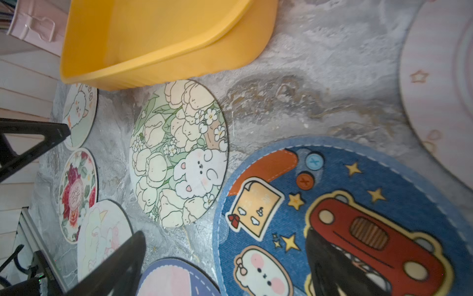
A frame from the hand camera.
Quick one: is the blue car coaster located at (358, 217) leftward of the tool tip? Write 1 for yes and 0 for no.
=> 0
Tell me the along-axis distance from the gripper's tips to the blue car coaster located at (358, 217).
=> 2.5 cm
